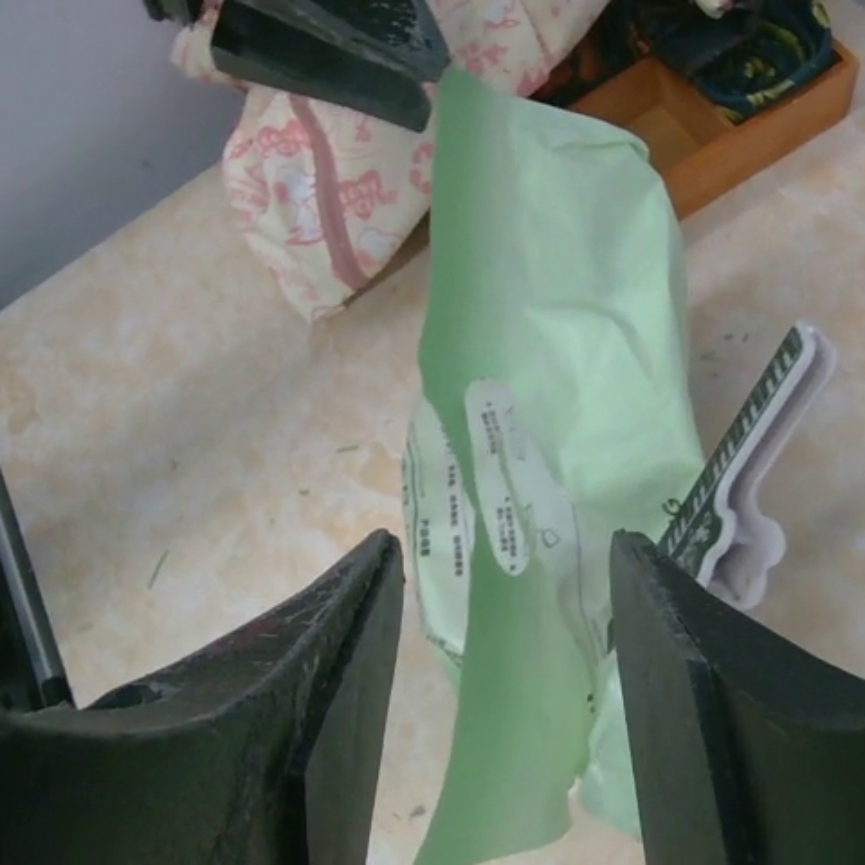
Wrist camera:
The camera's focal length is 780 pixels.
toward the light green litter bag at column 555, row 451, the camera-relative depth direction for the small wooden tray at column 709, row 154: closer
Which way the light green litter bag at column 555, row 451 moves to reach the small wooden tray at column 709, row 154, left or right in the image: right.
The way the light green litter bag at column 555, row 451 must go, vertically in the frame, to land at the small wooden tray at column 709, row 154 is up.
